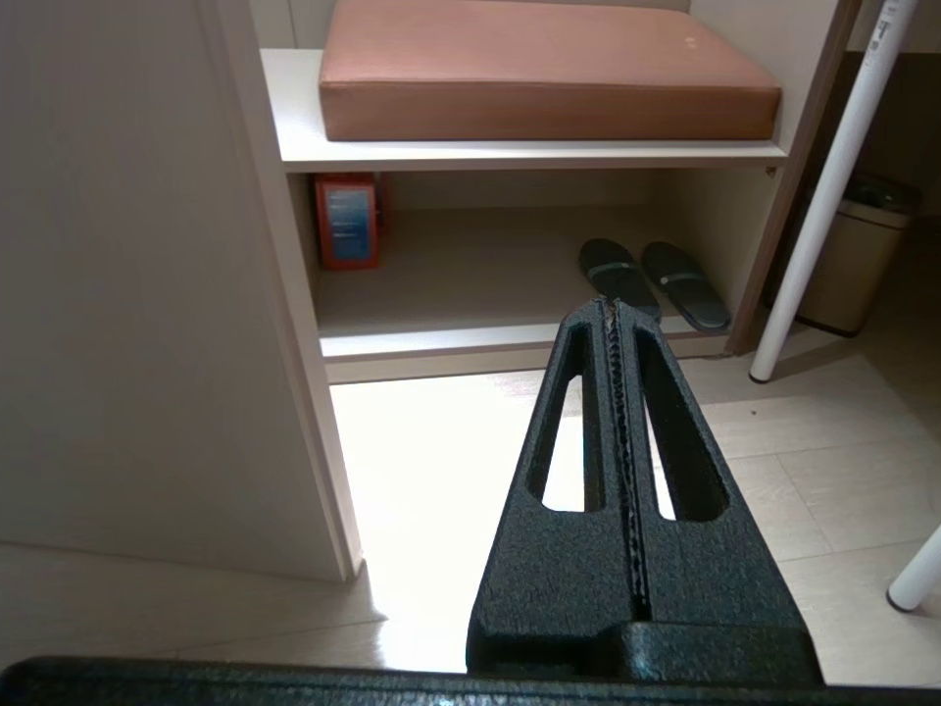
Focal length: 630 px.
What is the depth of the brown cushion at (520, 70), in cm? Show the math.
True size ≈ 69.2 cm
Opposite edges: (321, 70), (763, 70)
Apparent size = 763 − 321 = 442 px
Depth = focal length × true size ÷ apparent size = 630 × 69.2 ÷ 442 = 98.6 cm
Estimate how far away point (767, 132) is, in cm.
103.5
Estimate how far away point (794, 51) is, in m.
0.96
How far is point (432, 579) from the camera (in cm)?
88.4
